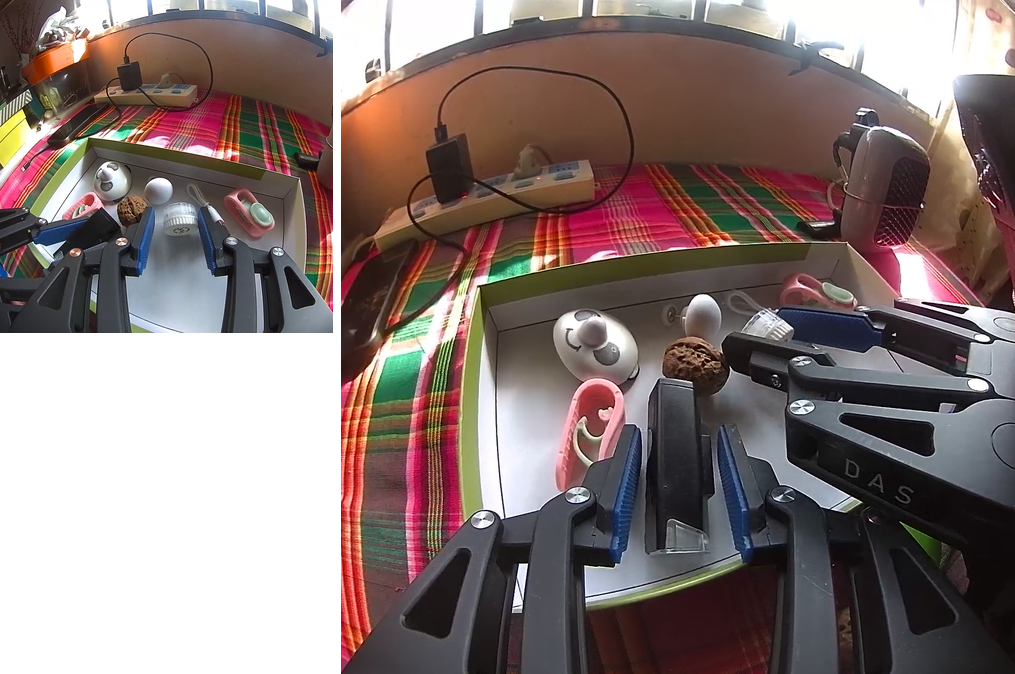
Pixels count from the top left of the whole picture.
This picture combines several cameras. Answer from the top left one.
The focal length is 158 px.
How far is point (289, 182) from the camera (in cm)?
11.8
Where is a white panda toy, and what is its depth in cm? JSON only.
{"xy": [112, 184], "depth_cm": 14.7}
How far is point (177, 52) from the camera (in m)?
0.31
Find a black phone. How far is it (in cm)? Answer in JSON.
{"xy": [78, 126], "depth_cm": 25.5}
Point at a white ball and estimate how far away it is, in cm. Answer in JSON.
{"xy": [158, 191], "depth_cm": 13.3}
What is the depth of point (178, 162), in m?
0.15
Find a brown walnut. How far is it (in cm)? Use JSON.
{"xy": [131, 214], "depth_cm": 12.0}
